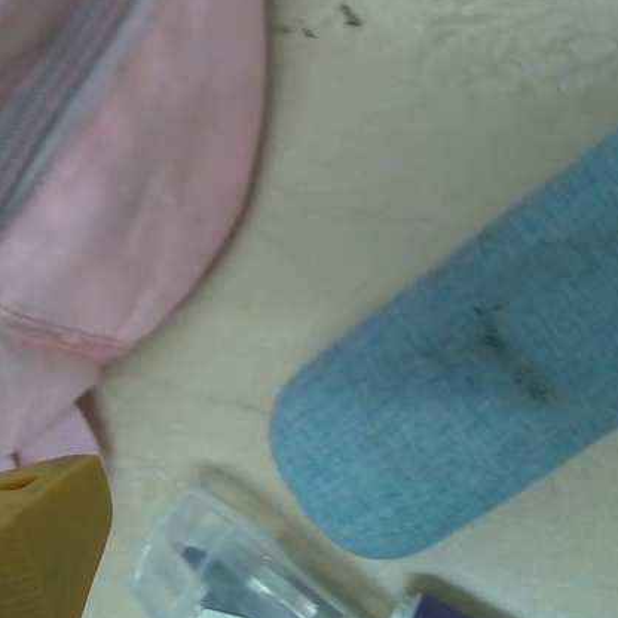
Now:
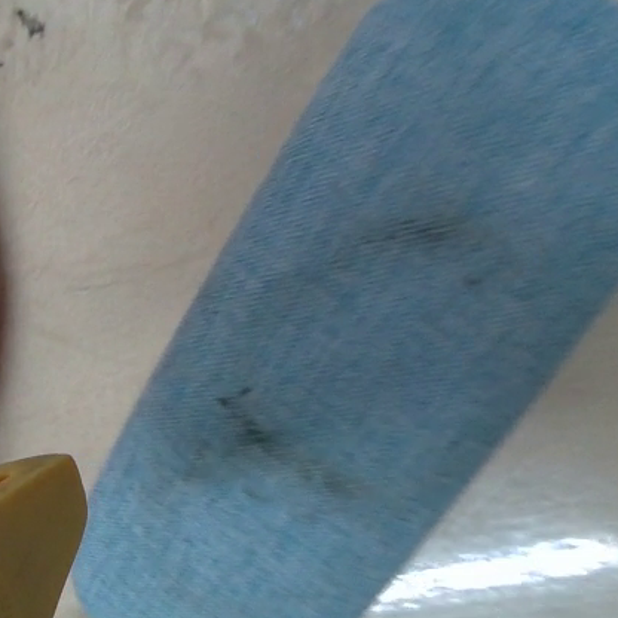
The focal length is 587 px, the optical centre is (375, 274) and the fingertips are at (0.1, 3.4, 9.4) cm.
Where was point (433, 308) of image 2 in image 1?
out of view
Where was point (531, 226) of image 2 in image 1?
out of view
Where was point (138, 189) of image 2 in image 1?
[393, 158]
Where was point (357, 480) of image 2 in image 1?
[553, 393]
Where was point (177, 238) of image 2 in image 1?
[412, 202]
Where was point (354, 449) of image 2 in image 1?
[560, 370]
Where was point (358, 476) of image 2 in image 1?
[555, 390]
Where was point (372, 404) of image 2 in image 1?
[584, 343]
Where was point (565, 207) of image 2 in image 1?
out of view
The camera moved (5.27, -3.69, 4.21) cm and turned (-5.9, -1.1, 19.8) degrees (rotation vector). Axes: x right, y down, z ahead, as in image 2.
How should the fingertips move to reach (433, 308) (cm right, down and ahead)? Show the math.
Same point in image 1: out of view, so can't triangulate
Depth ~ 11.8 cm
Right of the camera = (x - centre x) * depth / focal length = (433 - 375) * 11.8 / 587 = 1.2 cm
Down from the camera = (y - centre y) * depth / focal length = (308 - 274) * 11.8 / 587 = 0.7 cm
Offset = (right, down, depth) - fingertips = (1.2, 0.7, 11.8) - (0.1, 3.4, 9.4) = (1.1, -2.7, 2.4) cm
If I closed now, would that point be between the fingertips? no
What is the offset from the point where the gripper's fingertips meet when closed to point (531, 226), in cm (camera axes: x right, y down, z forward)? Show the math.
Same point in image 1: out of view, so can't triangulate
Depth ~ 11.5 cm
Right of the camera = (x - centre x) * depth / focal length = (531 - 375) * 11.5 / 587 = 3.1 cm
Down from the camera = (y - centre y) * depth / focal length = (226 - 274) * 11.5 / 587 = -0.9 cm
Offset = (right, down, depth) - fingertips = (3.1, -0.9, 11.5) - (0.1, 3.4, 9.4) = (3.0, -4.3, 2.1) cm
If I closed now, would that point be between the fingertips? no
